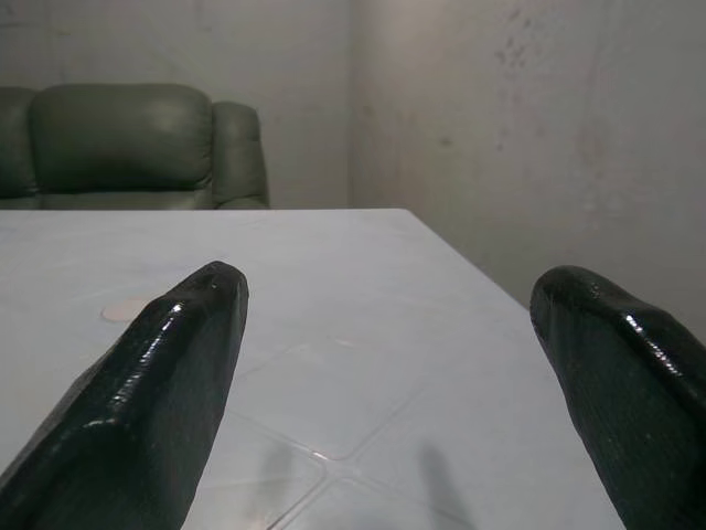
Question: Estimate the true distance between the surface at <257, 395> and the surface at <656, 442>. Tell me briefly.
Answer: roughly 10.8 inches

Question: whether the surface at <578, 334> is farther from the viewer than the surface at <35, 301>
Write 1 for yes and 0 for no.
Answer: 0

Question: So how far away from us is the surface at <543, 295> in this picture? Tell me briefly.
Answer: The surface at <543, 295> sits about 3.9 inches away.

